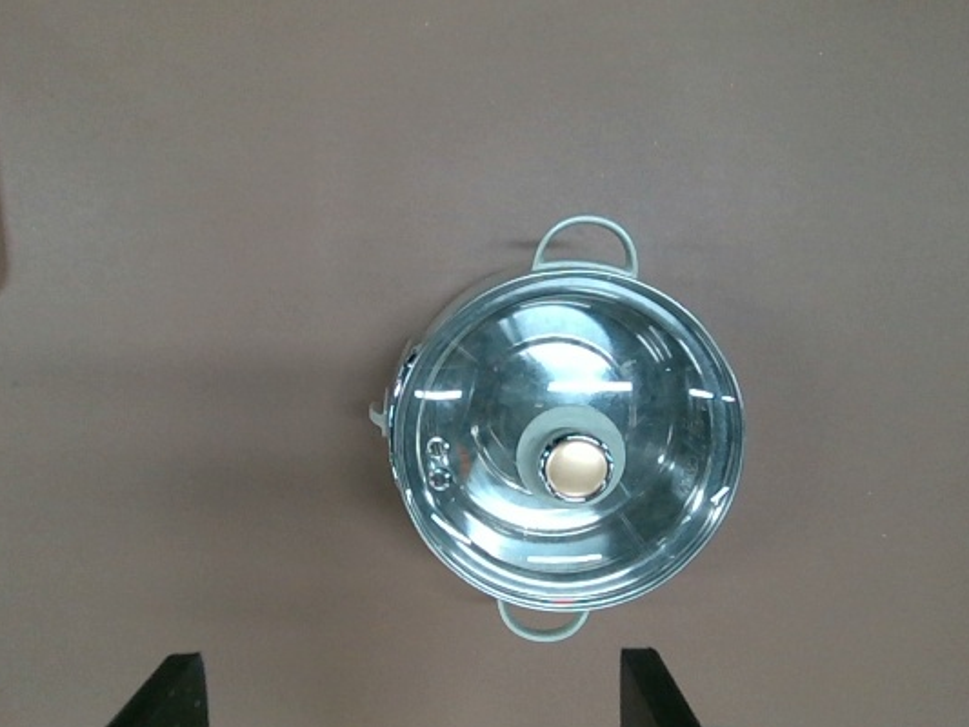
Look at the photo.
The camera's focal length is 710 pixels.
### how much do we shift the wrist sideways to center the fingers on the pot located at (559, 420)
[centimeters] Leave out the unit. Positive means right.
7.6

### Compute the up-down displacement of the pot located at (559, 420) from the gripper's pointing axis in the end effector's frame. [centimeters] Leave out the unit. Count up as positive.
1.8

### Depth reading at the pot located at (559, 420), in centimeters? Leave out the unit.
44.8

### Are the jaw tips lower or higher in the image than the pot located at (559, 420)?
lower

